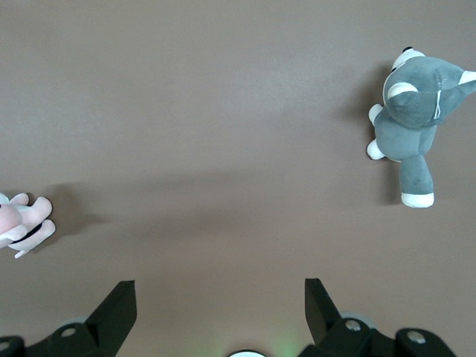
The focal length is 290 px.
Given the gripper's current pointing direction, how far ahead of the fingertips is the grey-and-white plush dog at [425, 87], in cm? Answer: 28.9 cm
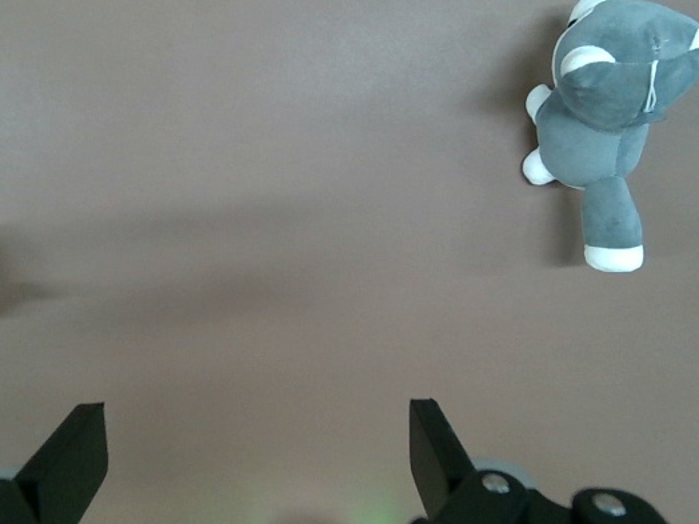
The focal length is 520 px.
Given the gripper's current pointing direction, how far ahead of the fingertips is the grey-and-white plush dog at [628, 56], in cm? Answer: 28.5 cm
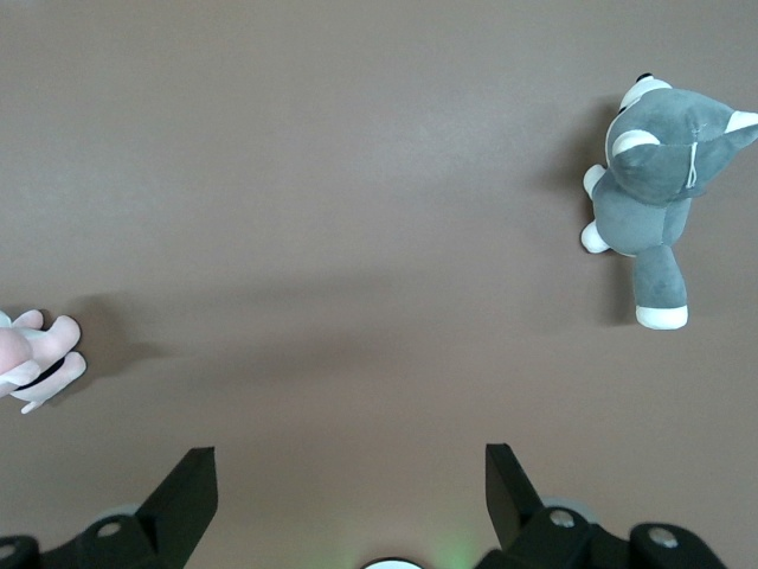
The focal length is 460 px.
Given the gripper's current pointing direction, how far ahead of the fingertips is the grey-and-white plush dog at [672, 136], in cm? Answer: 29.0 cm
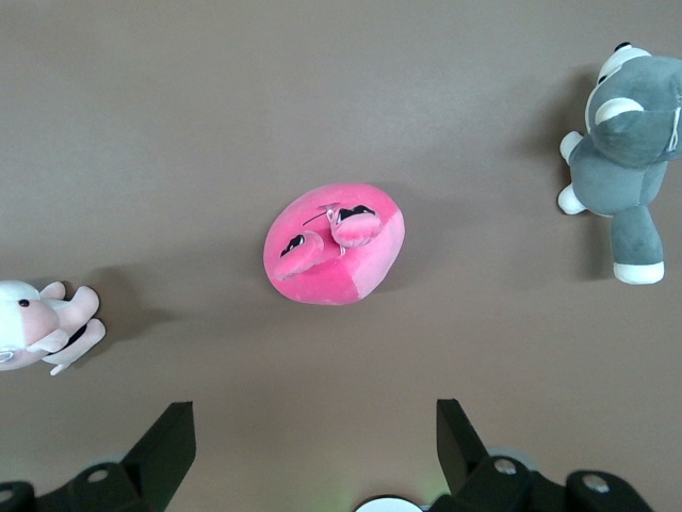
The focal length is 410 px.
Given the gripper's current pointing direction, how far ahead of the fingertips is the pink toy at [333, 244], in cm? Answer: 29.6 cm
